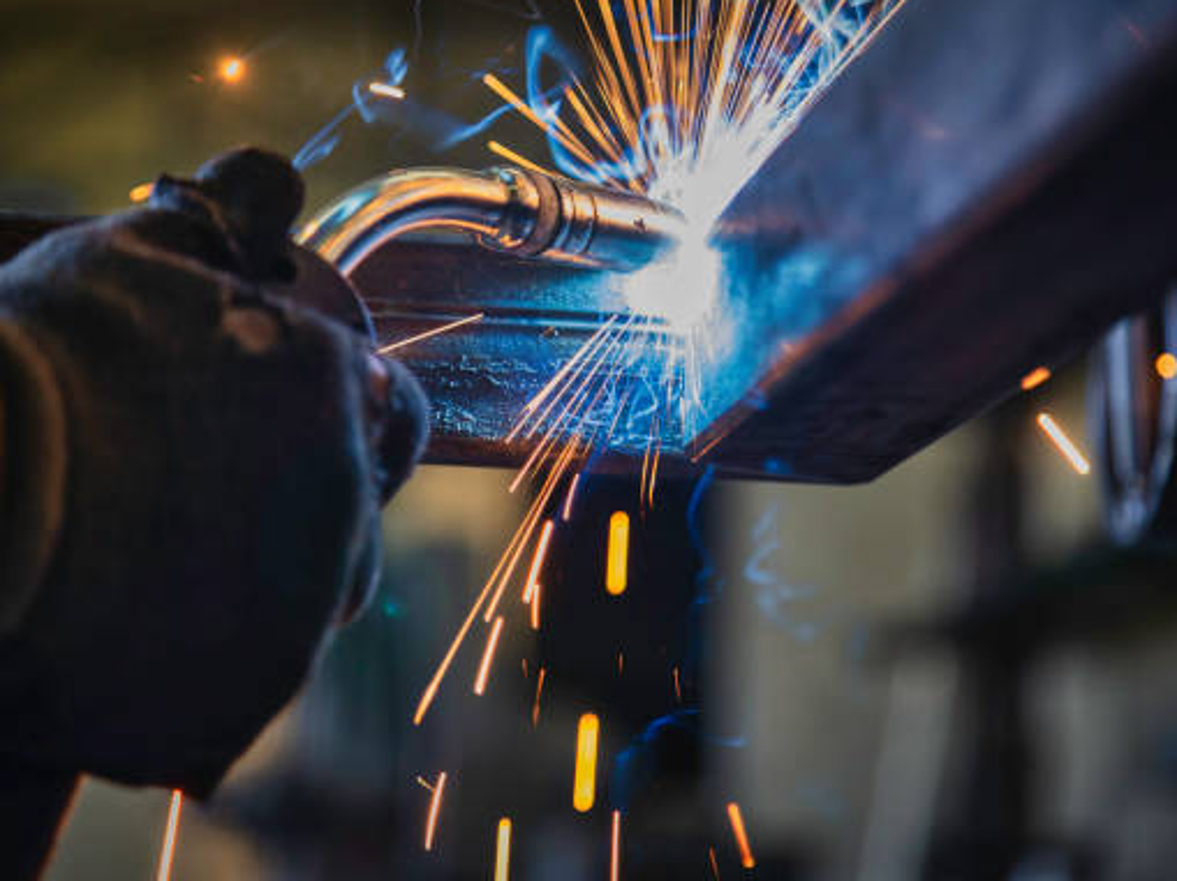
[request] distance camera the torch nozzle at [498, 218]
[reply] That's 59.1cm.
